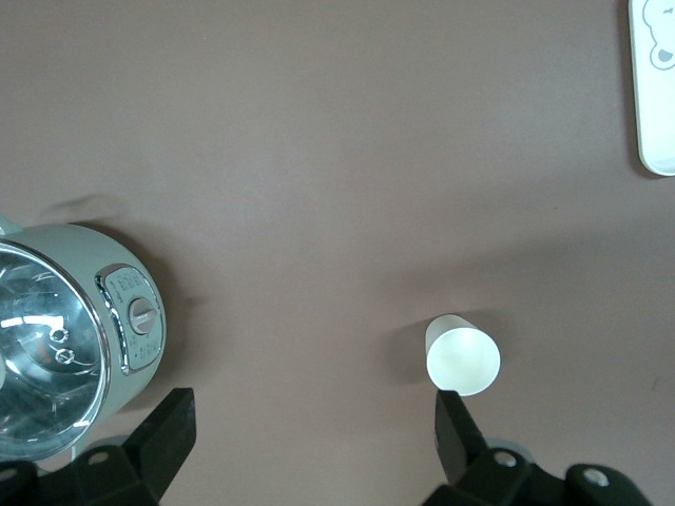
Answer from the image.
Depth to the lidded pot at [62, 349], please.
About 47.7 centimeters.

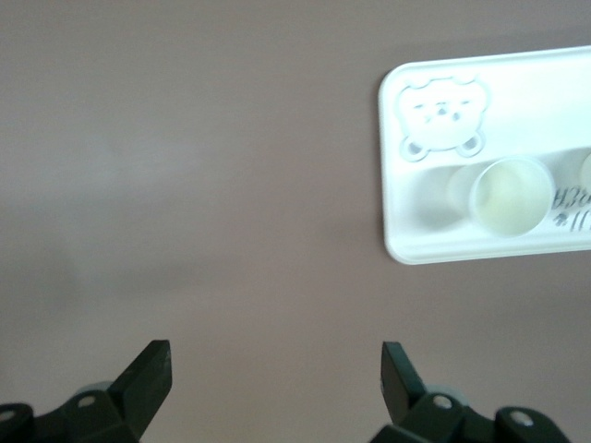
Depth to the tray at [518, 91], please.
About 38.8 centimeters.

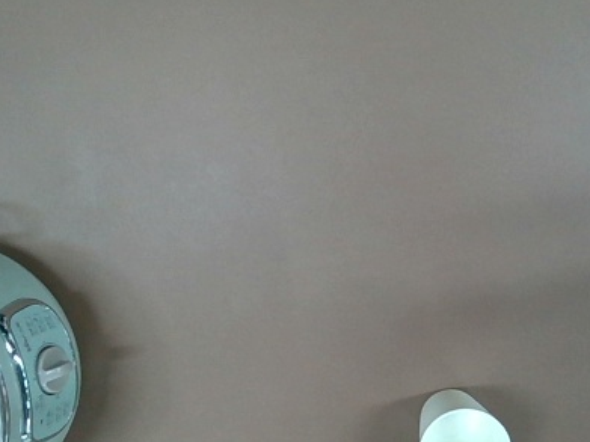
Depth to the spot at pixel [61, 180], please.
About 57.9 centimeters.

